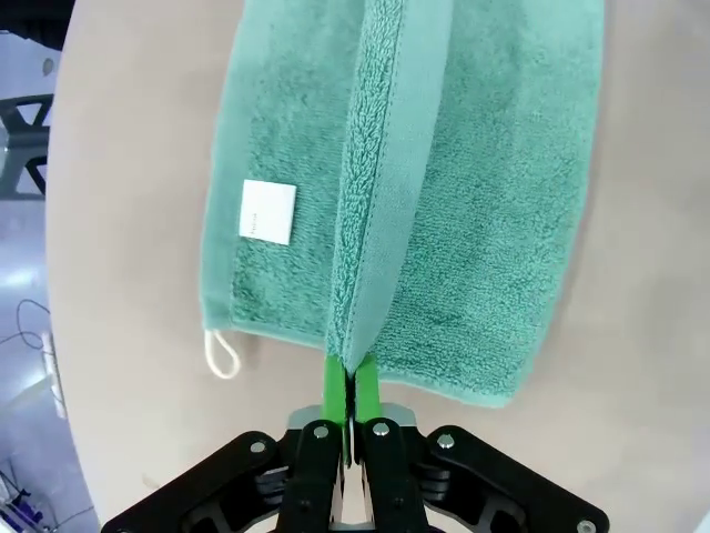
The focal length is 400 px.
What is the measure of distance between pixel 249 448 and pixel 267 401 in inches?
5.70

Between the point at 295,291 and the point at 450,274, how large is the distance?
0.080m

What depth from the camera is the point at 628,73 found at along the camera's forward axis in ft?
0.507

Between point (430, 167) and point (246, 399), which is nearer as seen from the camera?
point (430, 167)

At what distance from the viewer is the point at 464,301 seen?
19.5 centimetres

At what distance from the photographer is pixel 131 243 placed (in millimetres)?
231

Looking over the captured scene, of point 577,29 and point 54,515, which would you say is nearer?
point 577,29

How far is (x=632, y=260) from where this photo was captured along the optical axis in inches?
6.97

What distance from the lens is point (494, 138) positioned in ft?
0.577

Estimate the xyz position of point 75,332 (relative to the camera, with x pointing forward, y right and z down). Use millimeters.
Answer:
(264, -221, 47)

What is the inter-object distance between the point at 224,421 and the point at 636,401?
0.266 meters

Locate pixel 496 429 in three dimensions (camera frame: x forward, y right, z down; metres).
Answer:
(0.214, 0.083, 0.091)

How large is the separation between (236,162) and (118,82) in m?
0.110

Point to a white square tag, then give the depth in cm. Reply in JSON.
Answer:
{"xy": [270, 210], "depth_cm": 20.4}

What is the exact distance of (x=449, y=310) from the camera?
0.646 feet

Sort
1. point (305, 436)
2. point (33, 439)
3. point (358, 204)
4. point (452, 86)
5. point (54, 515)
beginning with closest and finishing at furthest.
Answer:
point (305, 436) → point (358, 204) → point (452, 86) → point (33, 439) → point (54, 515)

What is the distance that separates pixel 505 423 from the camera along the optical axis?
0.212 metres

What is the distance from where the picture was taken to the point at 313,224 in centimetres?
20.2
